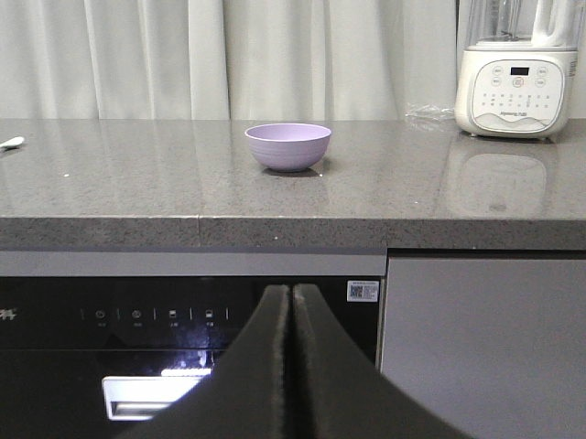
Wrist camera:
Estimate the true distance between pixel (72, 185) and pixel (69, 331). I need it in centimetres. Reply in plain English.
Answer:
They're about 20.1 cm apart.
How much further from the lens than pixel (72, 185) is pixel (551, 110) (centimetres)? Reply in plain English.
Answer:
17.9 cm farther.
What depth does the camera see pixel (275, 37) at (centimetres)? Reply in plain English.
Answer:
Roughly 107.8 cm from the viewpoint.
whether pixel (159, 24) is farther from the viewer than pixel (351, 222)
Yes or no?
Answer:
yes
